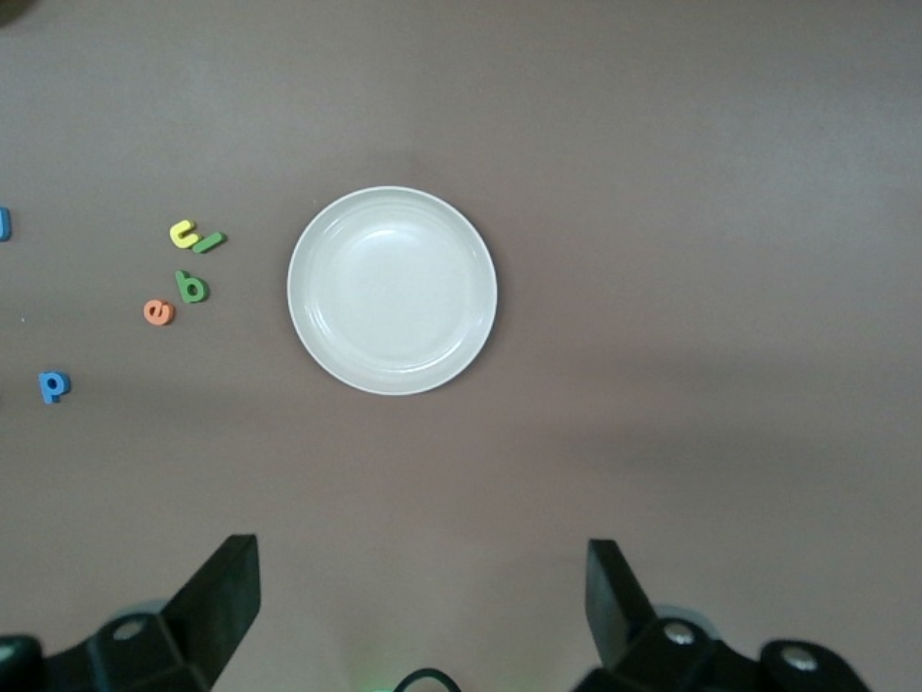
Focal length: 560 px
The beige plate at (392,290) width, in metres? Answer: 0.203 metres
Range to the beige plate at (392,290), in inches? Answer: 21.7 inches
